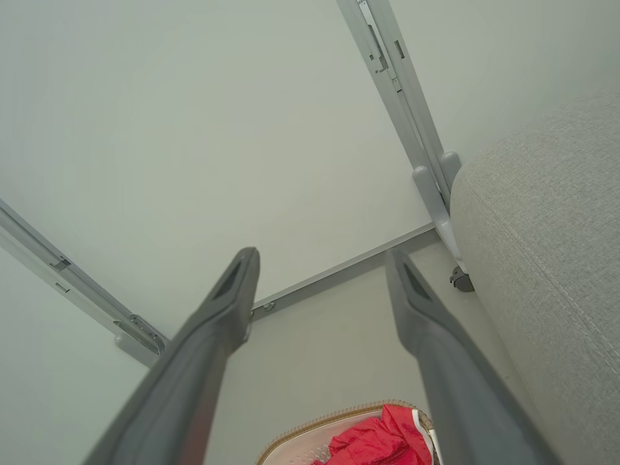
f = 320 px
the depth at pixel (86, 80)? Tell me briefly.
65.4 centimetres, roughly.
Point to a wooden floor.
I don't see a wooden floor.
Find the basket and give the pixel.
(310, 425)
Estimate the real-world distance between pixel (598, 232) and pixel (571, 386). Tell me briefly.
About 12.4 centimetres, straight-line.
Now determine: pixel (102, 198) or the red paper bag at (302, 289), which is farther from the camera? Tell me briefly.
I can't answer that: there isn't a red paper bag in the photo.
